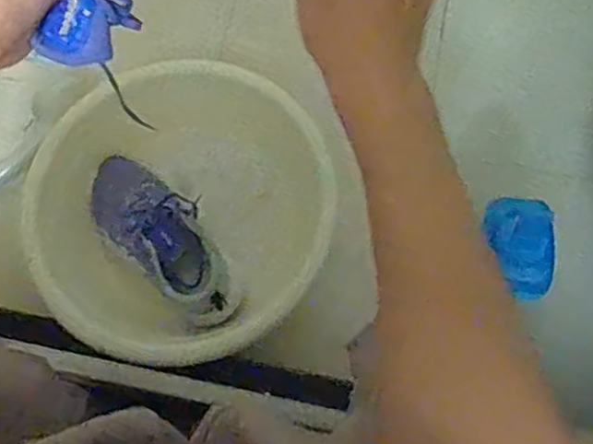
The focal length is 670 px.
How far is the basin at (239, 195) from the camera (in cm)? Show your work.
Endpoints: (21, 213), (336, 213)
Physical size ≈ 38.2 cm
Size in pixels = 336 − 21 = 315 px
Depth = focal length × physical size / size in pixels = 670 × 38.2 / 315 = 81.3 cm
